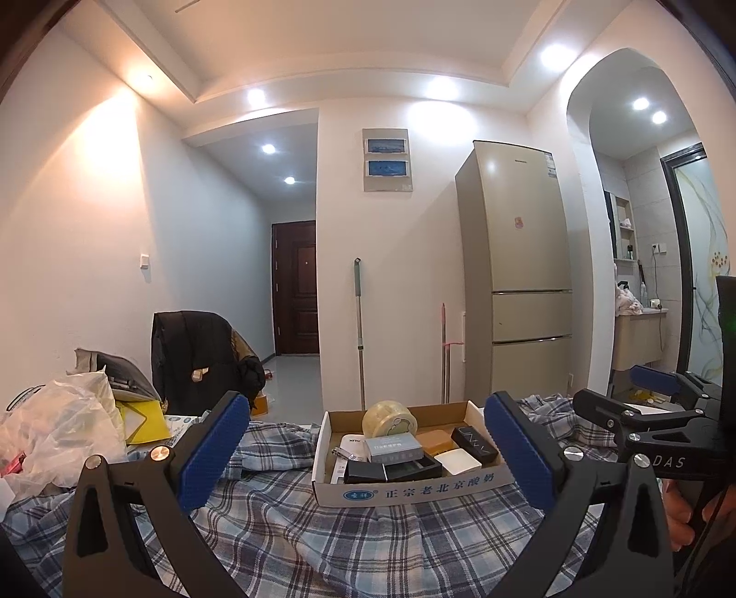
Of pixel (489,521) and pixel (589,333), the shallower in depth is pixel (489,521).
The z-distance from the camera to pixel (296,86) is 1.51 metres.
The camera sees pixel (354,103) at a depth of 1.72 metres.
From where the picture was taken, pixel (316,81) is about 1.48 metres away.
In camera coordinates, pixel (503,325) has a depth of 1.29 metres.
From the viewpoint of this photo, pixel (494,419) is 0.10 metres away.
